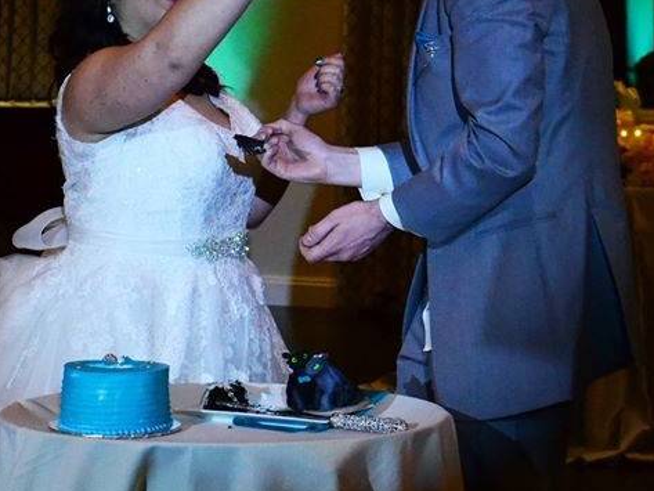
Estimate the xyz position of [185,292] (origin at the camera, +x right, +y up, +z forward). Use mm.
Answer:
(-273, -91, 2827)

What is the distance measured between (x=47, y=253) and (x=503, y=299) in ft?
4.68

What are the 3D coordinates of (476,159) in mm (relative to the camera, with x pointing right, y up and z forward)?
(200, 115, 1963)

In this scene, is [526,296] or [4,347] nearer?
[526,296]

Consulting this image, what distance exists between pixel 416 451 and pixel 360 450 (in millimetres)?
104

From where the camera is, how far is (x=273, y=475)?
1784 millimetres

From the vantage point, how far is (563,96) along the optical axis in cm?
202

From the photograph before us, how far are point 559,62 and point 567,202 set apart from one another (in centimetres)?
19

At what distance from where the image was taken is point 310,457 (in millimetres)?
1788

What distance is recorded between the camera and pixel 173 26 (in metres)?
2.47

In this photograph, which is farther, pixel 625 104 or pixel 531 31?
pixel 625 104

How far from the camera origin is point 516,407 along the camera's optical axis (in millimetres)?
2042

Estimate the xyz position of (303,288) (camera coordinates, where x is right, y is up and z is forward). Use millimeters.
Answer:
(-134, -243, 8309)

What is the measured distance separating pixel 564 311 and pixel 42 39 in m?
6.83

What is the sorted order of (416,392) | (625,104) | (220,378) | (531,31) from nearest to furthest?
(531,31) < (416,392) < (220,378) < (625,104)

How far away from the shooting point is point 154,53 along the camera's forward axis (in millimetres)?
2513

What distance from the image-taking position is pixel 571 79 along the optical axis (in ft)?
6.64

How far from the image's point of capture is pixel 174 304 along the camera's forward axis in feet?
9.26

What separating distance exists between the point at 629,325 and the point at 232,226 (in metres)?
1.05

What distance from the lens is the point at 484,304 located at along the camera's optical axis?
6.71 feet

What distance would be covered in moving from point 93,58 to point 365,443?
3.88 feet

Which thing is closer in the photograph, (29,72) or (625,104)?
(625,104)

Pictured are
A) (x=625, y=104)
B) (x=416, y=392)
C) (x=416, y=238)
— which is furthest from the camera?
(x=416, y=238)
